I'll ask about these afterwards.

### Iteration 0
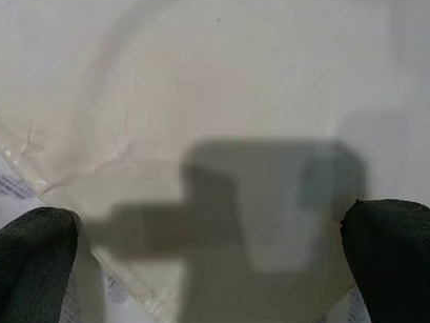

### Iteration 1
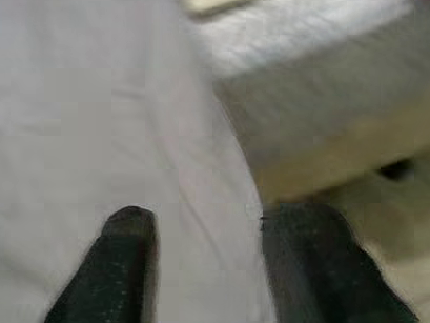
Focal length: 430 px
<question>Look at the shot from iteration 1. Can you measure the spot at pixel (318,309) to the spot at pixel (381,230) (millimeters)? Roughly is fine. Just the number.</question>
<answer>824</answer>
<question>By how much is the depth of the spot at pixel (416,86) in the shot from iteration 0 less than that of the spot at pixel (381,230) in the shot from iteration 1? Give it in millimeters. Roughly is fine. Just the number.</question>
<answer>710</answer>
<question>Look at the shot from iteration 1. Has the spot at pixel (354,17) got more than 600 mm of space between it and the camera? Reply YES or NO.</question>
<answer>NO.</answer>
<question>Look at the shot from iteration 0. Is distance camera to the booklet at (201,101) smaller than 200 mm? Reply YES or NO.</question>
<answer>YES.</answer>
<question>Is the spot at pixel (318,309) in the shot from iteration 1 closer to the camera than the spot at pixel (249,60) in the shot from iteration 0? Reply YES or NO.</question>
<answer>YES.</answer>
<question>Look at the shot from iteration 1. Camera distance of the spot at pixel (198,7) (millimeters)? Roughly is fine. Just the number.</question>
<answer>424</answer>
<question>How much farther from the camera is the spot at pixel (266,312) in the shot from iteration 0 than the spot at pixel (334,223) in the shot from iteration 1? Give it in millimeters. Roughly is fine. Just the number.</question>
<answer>24</answer>
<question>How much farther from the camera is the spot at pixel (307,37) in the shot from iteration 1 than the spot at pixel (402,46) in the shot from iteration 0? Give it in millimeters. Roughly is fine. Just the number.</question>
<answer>320</answer>
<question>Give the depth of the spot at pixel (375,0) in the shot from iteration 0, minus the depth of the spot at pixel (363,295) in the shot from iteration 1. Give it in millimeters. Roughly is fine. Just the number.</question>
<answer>49</answer>
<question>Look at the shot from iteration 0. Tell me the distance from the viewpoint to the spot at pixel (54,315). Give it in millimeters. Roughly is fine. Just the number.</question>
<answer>85</answer>
